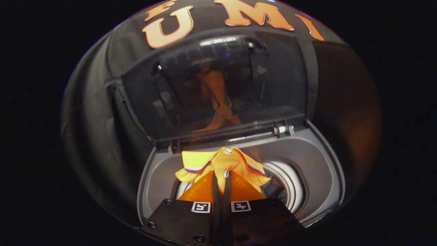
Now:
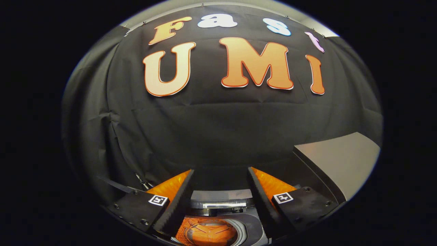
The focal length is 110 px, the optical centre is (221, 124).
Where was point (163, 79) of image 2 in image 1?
[166, 32]
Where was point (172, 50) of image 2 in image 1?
[171, 14]
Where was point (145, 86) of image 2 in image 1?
[149, 44]
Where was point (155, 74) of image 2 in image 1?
[157, 33]
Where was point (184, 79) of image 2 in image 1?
[188, 26]
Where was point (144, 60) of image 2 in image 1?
[143, 30]
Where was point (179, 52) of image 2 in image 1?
[178, 13]
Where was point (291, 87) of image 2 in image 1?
[292, 29]
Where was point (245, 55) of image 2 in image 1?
[240, 7]
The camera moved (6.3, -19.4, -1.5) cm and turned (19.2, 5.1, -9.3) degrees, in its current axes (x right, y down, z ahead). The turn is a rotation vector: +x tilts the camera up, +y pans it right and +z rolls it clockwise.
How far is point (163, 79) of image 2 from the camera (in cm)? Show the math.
Same point in image 1: (166, 32)
Lens distortion: too large to triangulate
Estimated depth ≈ 44.3 cm
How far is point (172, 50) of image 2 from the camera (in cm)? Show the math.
Same point in image 1: (171, 14)
Lens distortion: too large to triangulate
Estimated depth ≈ 39.6 cm
